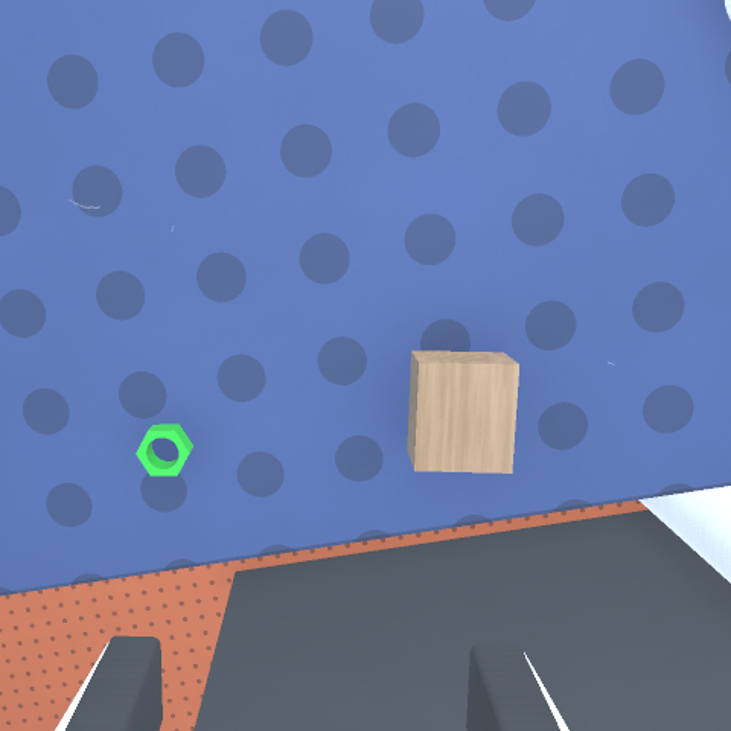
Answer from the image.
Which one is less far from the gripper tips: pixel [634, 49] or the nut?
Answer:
the nut
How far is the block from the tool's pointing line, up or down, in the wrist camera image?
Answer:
up by 4.7 centimeters
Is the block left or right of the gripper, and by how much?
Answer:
right by 3.6 centimeters
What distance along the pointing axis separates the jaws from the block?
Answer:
4.4 centimeters
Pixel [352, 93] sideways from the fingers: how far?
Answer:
right by 0.9 centimeters
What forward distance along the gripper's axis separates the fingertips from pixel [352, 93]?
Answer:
6.1 centimeters
